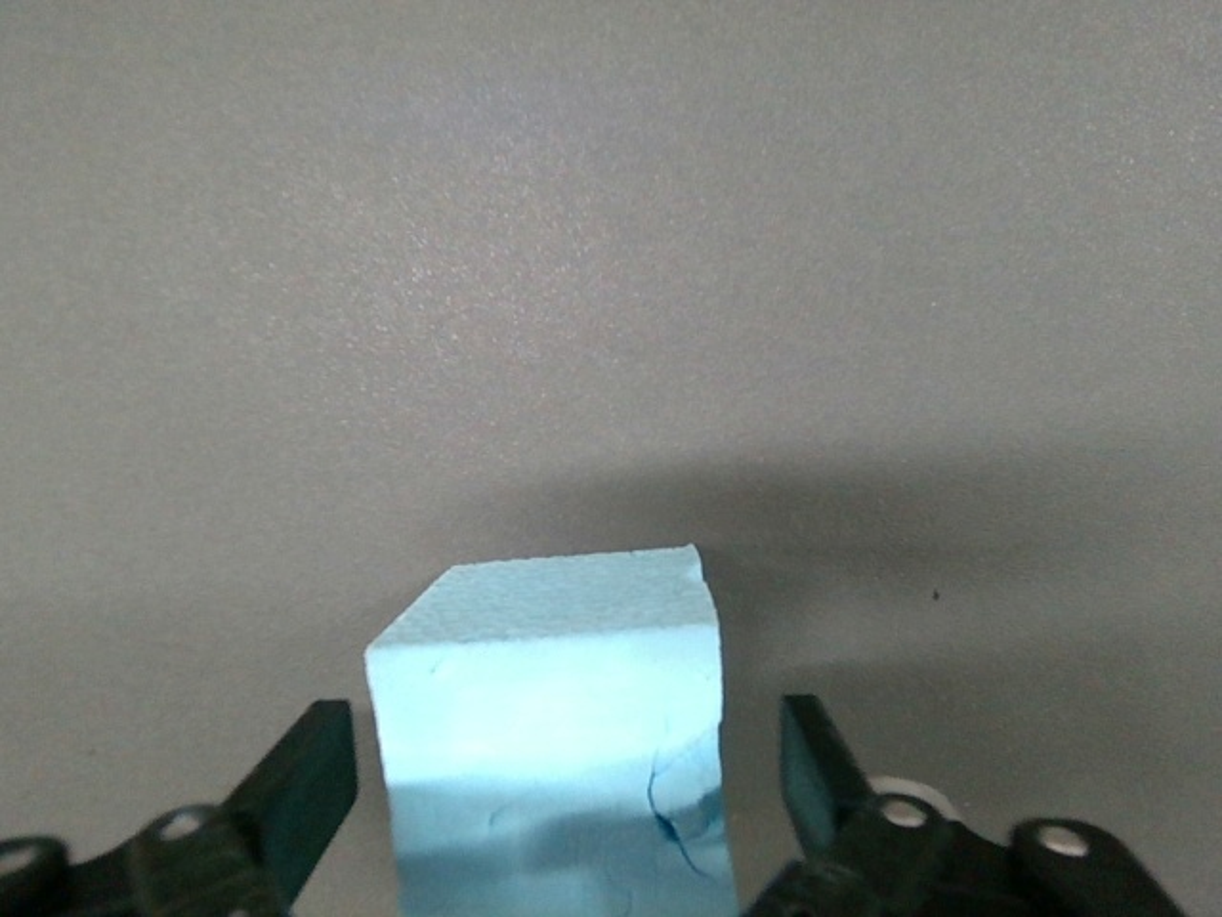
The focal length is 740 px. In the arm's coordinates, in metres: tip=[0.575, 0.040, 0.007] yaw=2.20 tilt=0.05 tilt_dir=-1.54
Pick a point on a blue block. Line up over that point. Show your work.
Blue block: pixel (554, 747)
Going straight down, the gripper lands at: (570, 746)
Offset right in the picture ≈ 0.003 m
Offset up in the picture ≈ 0.020 m
Picture right, in the arm's axes = (cos(yaw), sin(yaw)) = (cos(2.20), sin(2.20)) = (-0.589, 0.808)
Picture up, in the arm's axes = (-sin(yaw), cos(yaw)) = (-0.808, -0.589)
Move = offset right · picture right + offset up · picture up = 0.003 · (-0.589, 0.808) + 0.020 · (-0.808, -0.589) = (-0.018, -0.009) m
Goal = tip + move = (0.575, 0.040) + (-0.018, -0.009) = (0.557, 0.031) m
Length of the move = √((-0.018)² + (-0.009)²) = 0.02012 m
Lined up to begin with (within 0.02 m)? 0.02012 ≥ 0.02, so no
